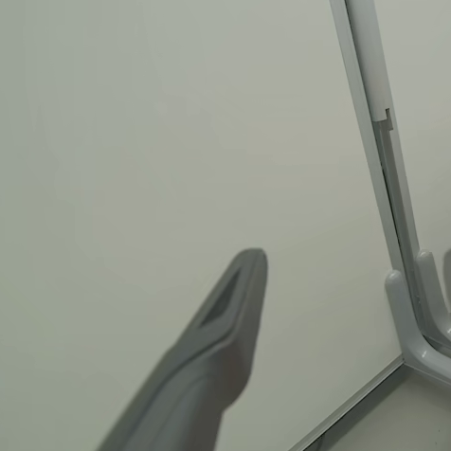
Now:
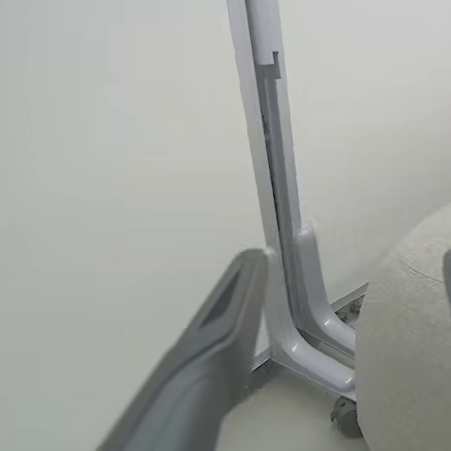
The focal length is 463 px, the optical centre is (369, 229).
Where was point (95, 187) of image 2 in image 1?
[267, 240]
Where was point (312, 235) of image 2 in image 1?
[429, 255]
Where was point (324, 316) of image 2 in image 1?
[446, 325]
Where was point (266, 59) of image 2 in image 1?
[380, 116]
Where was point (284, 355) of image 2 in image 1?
[415, 360]
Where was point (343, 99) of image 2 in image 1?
[446, 135]
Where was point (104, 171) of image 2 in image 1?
[273, 227]
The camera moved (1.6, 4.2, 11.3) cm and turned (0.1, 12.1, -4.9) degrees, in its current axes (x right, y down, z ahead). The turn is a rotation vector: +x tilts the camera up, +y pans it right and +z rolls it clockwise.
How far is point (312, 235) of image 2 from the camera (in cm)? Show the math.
In image 1: (429, 255)
Lens distortion: small
Corrected for the turn = (429, 255) rotated by (-0.1, -12.1, 4.9) degrees = (328, 257)
Disparity in y = 257 - 235 = 22 px
Pixels from centre = 257 - 229 = 28 px
Depth = (focal length * move down - pixels from centre * move ahead) / disparity = (463 * 4.2 - 28 * 11.3) / 22 = (1944.6 - 316.4) / 22 = 1628.2 / 22 = 74.0 cm
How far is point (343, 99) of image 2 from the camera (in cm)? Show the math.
In image 1: (446, 135)
Lens distortion: small
Corrected for the turn = (446, 135) rotated by (-0.1, -12.1, 4.9) degrees = (355, 140)
Disparity in y = 140 - 99 = 41 px
Pixels from centre = 140 - 229 = -89 px
Depth = (focal length * move down - pixels from centre * move ahead) / disparity = (463 * 4.2 - (-89) * 11.3) / 41 = (1944.6 - (-1005.7)) / 41 = 2950.3 / 41 = 72.0 cm
